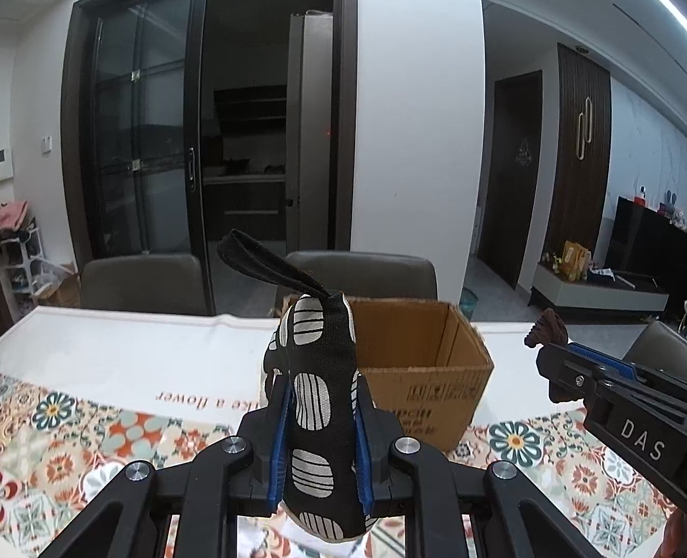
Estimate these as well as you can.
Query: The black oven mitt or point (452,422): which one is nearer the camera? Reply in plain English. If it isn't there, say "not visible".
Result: I'd say the black oven mitt.
